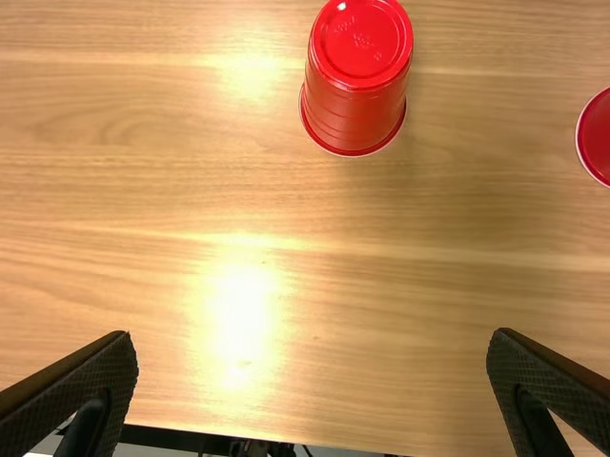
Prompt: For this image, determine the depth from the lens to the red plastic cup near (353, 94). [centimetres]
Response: 23.3 cm

